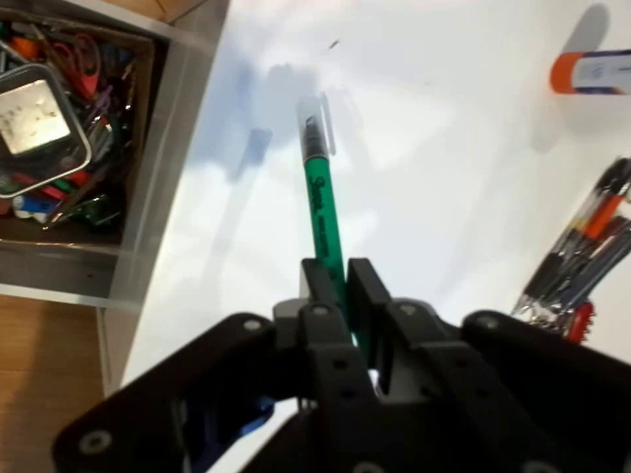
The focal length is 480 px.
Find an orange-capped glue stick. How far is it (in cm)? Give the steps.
Location: (620, 71)
Edge pixels: (607, 50), (607, 94)
Span in pixels = 94 - 50 = 44 px
Physical span ≈ 2.7 cm
Distance from the camera = focal length × physical span / span in pixels = 480 × 2.7 / 44 = 29.5 cm
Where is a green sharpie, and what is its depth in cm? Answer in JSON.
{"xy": [327, 217], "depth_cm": 17.5}
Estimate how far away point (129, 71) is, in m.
0.556
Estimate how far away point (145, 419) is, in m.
0.090
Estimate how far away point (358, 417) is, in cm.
8.1
